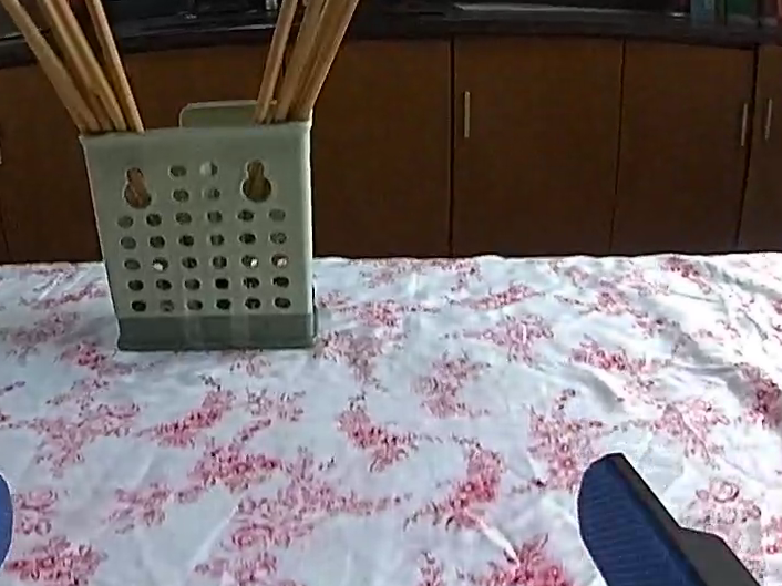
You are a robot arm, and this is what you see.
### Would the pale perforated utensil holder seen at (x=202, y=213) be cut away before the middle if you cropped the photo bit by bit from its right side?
No.

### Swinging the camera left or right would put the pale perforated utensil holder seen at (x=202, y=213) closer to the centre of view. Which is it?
Left.

